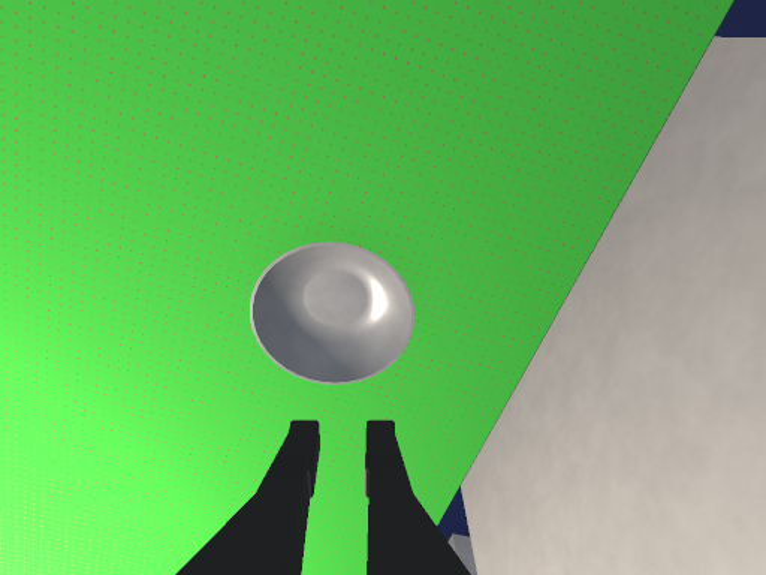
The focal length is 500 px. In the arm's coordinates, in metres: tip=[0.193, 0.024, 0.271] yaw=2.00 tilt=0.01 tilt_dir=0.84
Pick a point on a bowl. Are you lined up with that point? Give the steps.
Bowl: pixel (332, 313)
Going straight down, the gripper lands at: (363, 169)
Gap right in the picture ~ -0.034 m
Gap up in the picture ~ -0.148 m
Picture right, in the arm's axes = (cos(yaw), sin(yaw)) = (cos(2.00), sin(2.00)) = (-0.416, 0.909)
Picture up, in the arm's axes = (-sin(yaw), cos(yaw)) = (-0.909, -0.416)
Move = gap right * picture right + gap up * picture up = -0.034 * (-0.416, 0.909) + (-0.148) * (-0.909, -0.416) = (0.149, 0.031) m
New position = tip + move = (0.193, 0.024) + (0.149, 0.031) = (0.342, 0.055) m
Length of the move = sqrt(0.149**2 + 0.031**2) = 0.152 m
Lined up (within 0.02 m)? 0.152 >= 0.02, so no
